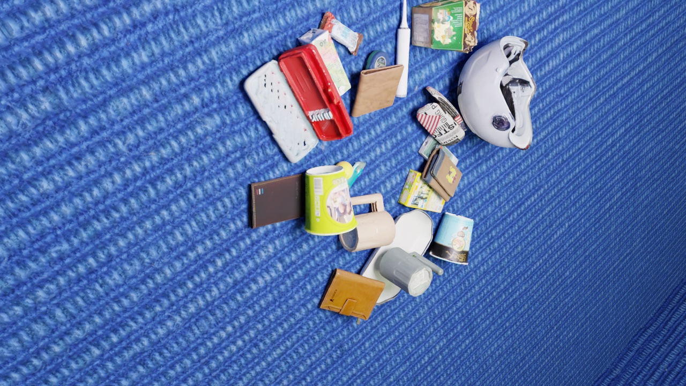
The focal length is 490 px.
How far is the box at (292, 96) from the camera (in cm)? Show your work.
Endpoints: (286, 50), (331, 141)
Physical size ≈ 18.8 cm
Size in the image = √((331 − 286)² + (141 − 50)²) = 102 px
Depth = focal length × physical size ÷ size in the image = 490 × 18.8 ÷ 102 = 90.3 cm
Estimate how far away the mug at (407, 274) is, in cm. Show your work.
Endpoints: (383, 253), (430, 284)
Physical size ≈ 13.4 cm
Size in the image = √((430 − 383)² + (284 − 253)²) = 56 px
Depth = focal length × physical size ÷ size in the image = 490 × 13.4 ÷ 56 = 117.2 cm
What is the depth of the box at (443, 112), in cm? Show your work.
Endpoints: (425, 88), (464, 129)
Physical size ≈ 13.3 cm
Size in the image = √((464 − 425)² + (129 − 88)²) = 57 px
Depth = focal length × physical size ÷ size in the image = 490 × 13.3 ÷ 57 = 114.3 cm
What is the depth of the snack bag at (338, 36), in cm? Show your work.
Endpoints: (321, 19), (359, 46)
Physical size ≈ 8.7 cm
Size in the image = √((359 − 321)² + (46 − 19)²) = 47 px
Depth = focal length × physical size ÷ size in the image = 490 × 8.7 ÷ 47 = 90.7 cm
